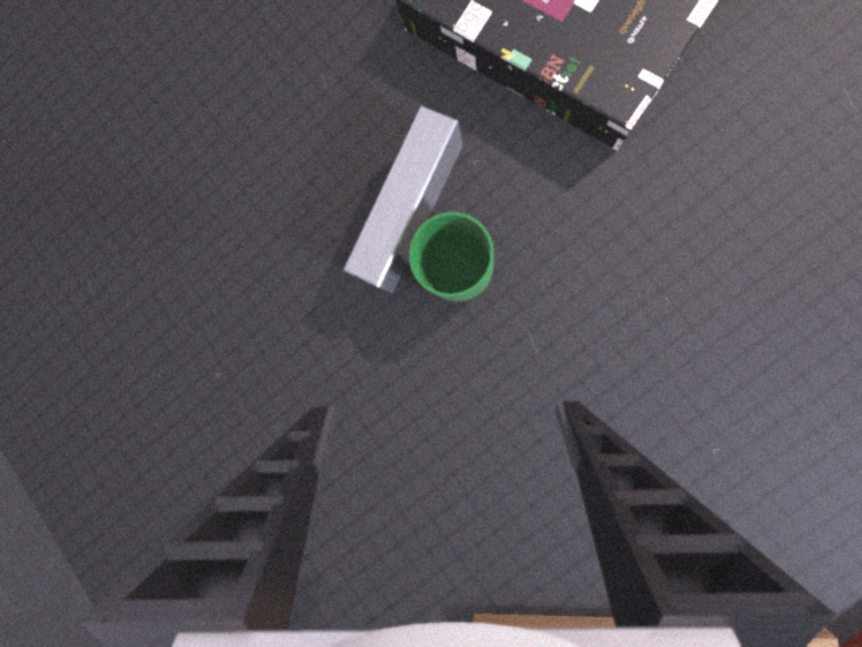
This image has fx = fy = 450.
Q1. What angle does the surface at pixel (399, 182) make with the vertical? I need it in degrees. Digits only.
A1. 90

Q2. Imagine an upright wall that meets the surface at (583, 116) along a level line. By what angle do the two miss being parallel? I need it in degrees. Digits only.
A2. 0

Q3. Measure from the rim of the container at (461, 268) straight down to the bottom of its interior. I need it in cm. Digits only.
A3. 3

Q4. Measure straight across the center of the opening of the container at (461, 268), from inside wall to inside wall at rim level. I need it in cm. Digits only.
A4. 3

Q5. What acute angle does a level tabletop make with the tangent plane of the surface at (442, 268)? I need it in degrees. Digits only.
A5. 0

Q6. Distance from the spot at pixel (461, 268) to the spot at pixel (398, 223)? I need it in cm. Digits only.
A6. 4

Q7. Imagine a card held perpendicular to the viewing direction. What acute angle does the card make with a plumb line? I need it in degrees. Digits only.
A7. 81

